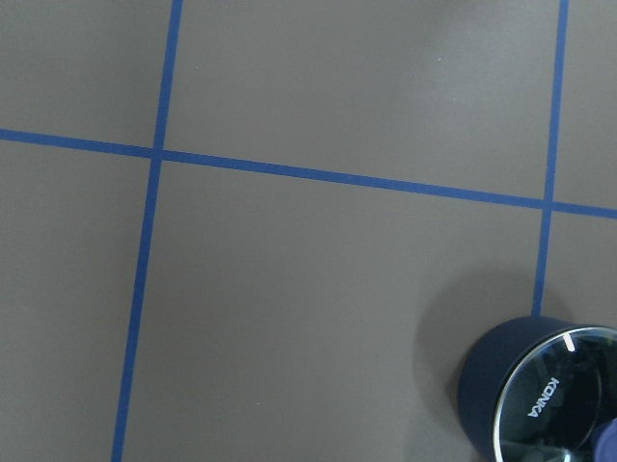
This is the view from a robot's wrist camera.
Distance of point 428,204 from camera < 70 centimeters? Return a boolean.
true
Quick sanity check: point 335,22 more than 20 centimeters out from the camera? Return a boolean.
true
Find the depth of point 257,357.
around 44.3 centimeters
